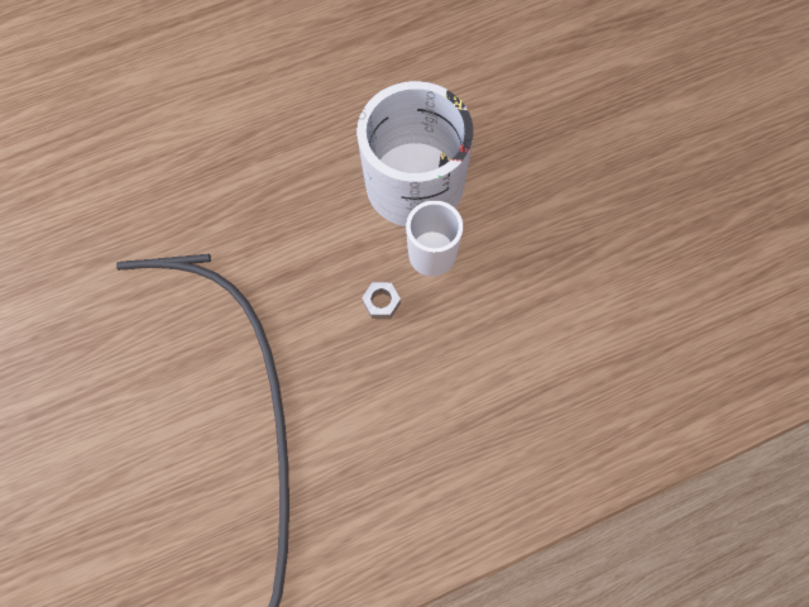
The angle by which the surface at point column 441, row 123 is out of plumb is 0 degrees.
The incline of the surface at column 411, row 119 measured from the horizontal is 90 degrees.
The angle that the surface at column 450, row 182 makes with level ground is 90 degrees.
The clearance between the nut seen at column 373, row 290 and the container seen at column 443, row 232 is 0.018 m.
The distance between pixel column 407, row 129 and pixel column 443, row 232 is 0.069 m.
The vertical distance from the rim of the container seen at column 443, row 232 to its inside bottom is 0.035 m.
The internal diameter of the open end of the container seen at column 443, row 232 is 0.027 m.
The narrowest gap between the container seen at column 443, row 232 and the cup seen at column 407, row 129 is 0.003 m.
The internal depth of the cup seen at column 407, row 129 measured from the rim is 0.053 m.
